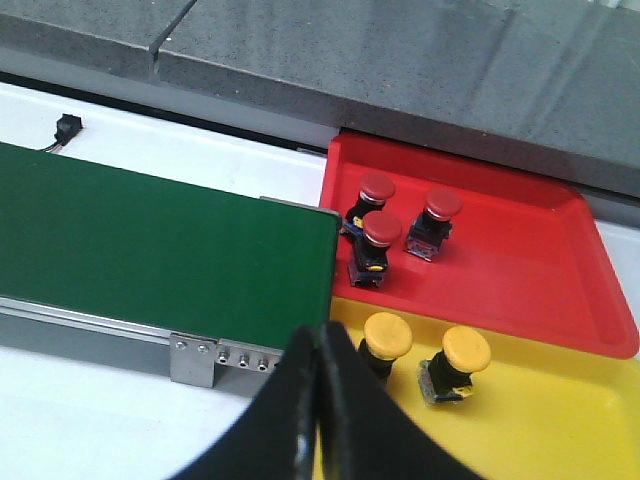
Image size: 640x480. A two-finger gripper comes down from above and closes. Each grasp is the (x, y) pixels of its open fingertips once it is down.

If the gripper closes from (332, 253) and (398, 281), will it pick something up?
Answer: No

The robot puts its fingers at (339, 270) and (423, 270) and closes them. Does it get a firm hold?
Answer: No

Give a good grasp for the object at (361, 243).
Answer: [[345, 244], [404, 250]]

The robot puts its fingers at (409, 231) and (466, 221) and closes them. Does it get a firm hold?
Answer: Yes

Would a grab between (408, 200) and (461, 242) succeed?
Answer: Yes

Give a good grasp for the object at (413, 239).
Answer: [[408, 208], [461, 233]]

